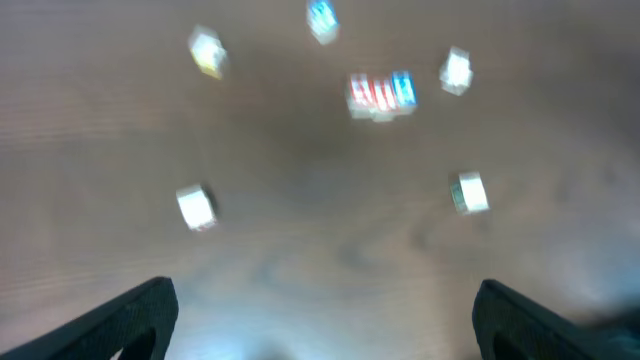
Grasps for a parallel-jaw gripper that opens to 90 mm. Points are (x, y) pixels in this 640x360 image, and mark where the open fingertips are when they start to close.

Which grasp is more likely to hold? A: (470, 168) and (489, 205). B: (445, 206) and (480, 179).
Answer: B

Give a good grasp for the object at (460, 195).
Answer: [[454, 174], [473, 212]]

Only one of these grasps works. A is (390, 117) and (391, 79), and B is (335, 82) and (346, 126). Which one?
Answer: A

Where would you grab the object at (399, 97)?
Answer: [[369, 78], [387, 123]]

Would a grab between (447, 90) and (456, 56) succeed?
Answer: Yes

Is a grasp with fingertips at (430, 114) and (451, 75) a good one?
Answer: No

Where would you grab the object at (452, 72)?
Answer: [[436, 55], [473, 88]]

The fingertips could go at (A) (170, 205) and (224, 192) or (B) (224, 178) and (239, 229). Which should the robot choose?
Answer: A

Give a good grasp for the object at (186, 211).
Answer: [[179, 217], [221, 204]]

